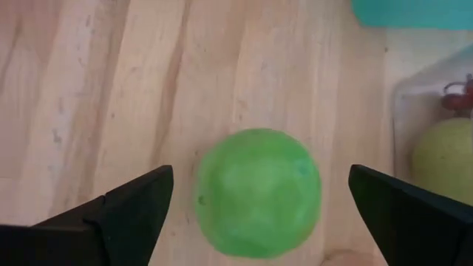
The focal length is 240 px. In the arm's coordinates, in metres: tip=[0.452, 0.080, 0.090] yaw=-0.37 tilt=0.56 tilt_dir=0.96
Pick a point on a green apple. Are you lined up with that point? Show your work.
Green apple: pixel (259, 193)
Spot straight below the gripper: (255, 174)
Gap right in the picture: about 0.001 m
Gap up in the picture: about -0.008 m
Picture right, in the arm's axes = (cos(yaw), sin(yaw)) = (cos(-0.37), sin(-0.37)) = (0.932, -0.362)
Picture up, in the arm's axes = (-sin(yaw), cos(yaw)) = (0.362, 0.932)
Move = gap right * picture right + gap up * picture up = 0.001 * (0.932, -0.362) + (-0.008) * (0.362, 0.932) = (-0.002, -0.008) m
Target = tip + move = (0.452, 0.080) + (-0.002, -0.008) = (0.450, 0.072) m
Distance to move = sqrt((-0.002)^2 + (-0.008)^2) = 0.008 m
Lined up (within 0.02 m)? 0.008 < 0.02, so yes
